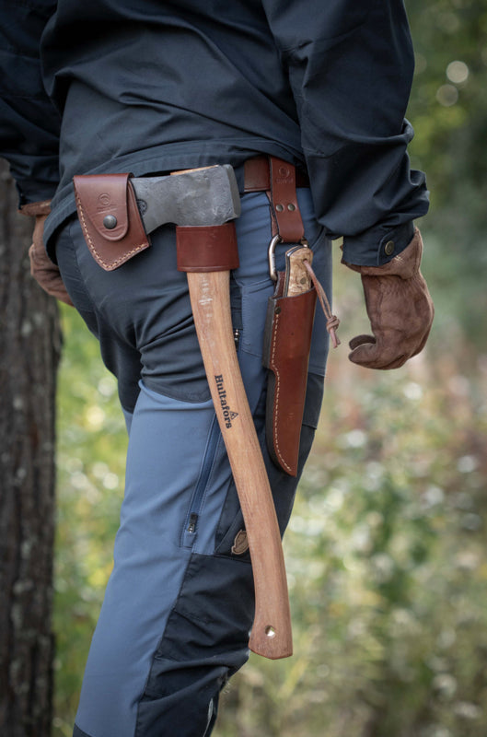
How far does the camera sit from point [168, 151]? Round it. 105 centimetres
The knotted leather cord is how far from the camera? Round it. 108 centimetres
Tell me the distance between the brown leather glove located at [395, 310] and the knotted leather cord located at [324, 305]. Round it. 8 centimetres
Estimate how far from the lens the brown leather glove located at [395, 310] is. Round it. 110 centimetres
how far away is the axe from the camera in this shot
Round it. 104 centimetres
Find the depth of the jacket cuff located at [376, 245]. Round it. 106 centimetres
